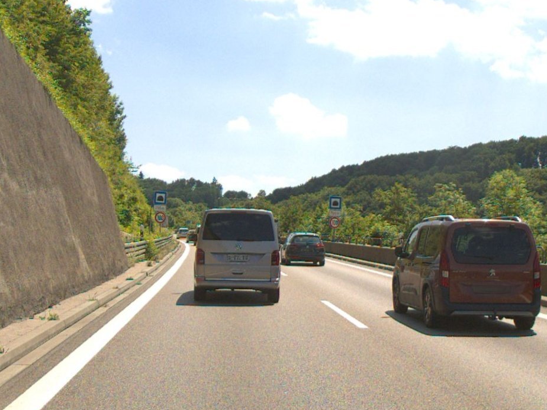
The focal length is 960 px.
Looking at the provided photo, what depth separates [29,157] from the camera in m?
17.9

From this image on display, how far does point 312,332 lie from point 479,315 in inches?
104

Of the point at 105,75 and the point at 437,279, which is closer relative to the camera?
the point at 437,279

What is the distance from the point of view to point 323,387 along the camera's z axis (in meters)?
9.24

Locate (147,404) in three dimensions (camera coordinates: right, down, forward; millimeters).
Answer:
(-1104, 1668, 8307)

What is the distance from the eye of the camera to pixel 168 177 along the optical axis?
209 ft

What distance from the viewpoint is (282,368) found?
10.7 m

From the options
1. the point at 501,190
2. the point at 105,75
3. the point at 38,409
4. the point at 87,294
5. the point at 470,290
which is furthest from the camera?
the point at 105,75

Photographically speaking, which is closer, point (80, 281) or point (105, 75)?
point (80, 281)

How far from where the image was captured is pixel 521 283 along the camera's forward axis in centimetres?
1503

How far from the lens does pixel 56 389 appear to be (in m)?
8.91

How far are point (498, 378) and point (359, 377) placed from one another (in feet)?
4.92

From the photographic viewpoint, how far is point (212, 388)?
917 centimetres

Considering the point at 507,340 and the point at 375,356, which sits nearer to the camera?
the point at 375,356

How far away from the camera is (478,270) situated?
15.0 metres

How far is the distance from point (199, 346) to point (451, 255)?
4.70m

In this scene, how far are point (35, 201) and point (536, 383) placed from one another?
417 inches

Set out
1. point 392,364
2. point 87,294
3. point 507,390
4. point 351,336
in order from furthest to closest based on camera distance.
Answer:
1. point 87,294
2. point 351,336
3. point 392,364
4. point 507,390

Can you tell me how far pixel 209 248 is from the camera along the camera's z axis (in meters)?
19.5

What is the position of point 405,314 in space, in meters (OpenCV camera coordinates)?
(2.52, 2.00, 18.33)

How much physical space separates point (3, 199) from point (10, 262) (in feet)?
3.46

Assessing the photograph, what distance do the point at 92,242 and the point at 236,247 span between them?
5867mm

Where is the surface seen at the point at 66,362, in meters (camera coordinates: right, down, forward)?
(-2.33, 1.70, 10.69)
